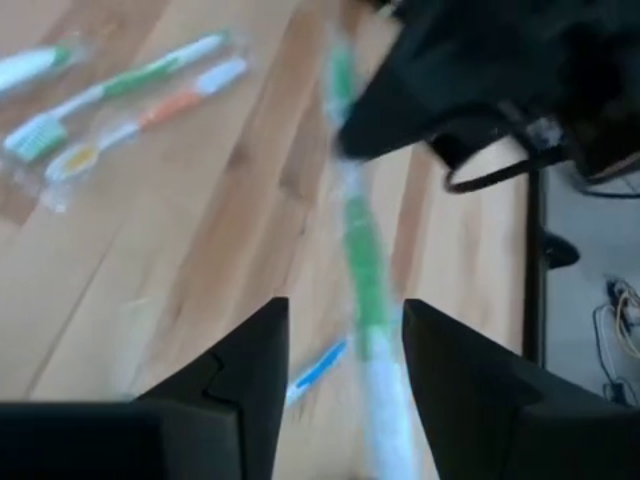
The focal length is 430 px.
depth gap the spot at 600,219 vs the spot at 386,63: 303.9 centimetres
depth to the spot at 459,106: 17.6 centimetres
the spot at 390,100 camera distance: 16.8 centimetres
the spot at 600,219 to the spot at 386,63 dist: 365.0 centimetres
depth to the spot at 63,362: 22.1 centimetres
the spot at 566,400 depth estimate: 6.0 centimetres
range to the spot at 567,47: 17.8 centimetres
